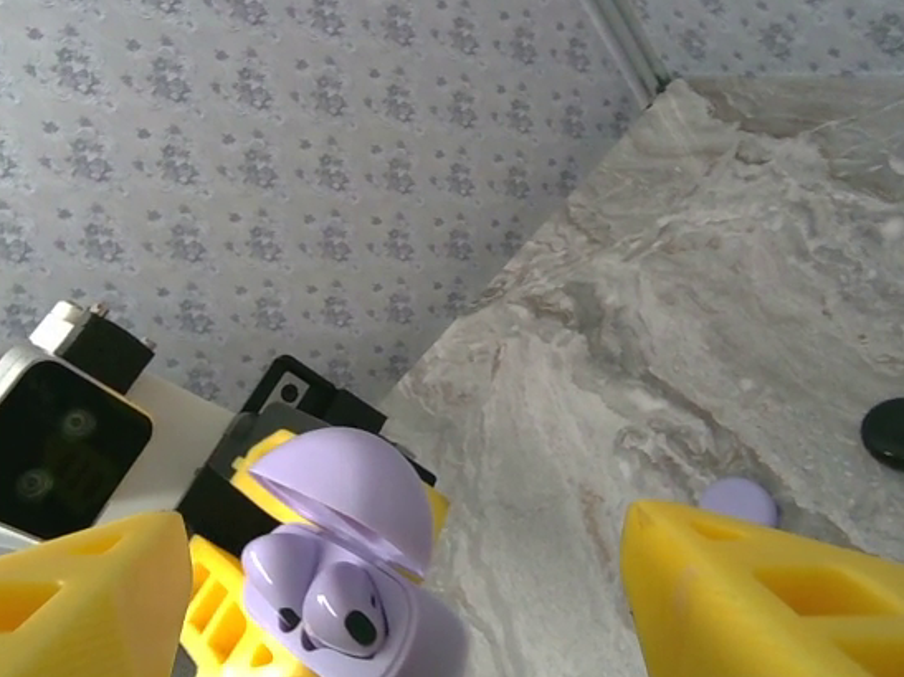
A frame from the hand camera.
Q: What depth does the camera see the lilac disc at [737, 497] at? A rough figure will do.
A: Around 17 in
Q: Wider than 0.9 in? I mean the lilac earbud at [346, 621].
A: Nope
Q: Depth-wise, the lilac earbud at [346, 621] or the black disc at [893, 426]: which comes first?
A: The lilac earbud
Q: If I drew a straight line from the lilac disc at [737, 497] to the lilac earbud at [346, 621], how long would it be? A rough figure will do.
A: Around 17 in
